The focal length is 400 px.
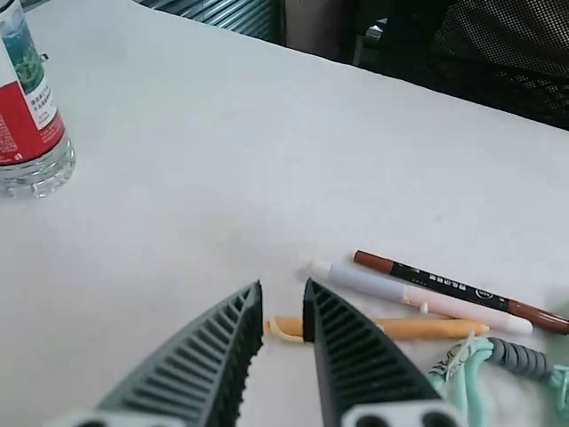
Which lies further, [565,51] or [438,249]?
[565,51]

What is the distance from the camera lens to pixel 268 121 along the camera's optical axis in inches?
14.69

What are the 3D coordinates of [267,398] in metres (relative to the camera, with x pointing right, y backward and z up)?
(-0.009, -0.209, -0.096)

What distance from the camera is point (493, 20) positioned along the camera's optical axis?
1.770ft

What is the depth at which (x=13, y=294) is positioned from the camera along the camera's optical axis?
0.236 m

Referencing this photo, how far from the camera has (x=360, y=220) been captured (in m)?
0.299

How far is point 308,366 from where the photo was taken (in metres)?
0.222

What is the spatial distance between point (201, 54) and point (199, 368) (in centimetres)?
41.9

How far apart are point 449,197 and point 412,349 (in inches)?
5.56

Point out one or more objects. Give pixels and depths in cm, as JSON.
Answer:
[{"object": "plastic bottle", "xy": [27, 116], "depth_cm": 24.4}, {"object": "yellow pen", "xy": [400, 330], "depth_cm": 23.7}]

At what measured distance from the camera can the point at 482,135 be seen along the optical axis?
38.5 cm

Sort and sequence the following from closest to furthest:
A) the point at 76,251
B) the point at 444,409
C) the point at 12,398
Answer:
the point at 444,409 < the point at 12,398 < the point at 76,251

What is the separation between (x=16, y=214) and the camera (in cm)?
27.5

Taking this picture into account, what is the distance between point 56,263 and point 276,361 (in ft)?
0.493

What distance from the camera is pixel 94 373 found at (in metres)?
0.210

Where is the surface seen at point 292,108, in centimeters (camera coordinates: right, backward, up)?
(0.6, -38.9, 10.2)

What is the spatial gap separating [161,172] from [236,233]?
0.281ft

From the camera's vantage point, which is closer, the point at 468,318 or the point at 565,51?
the point at 468,318
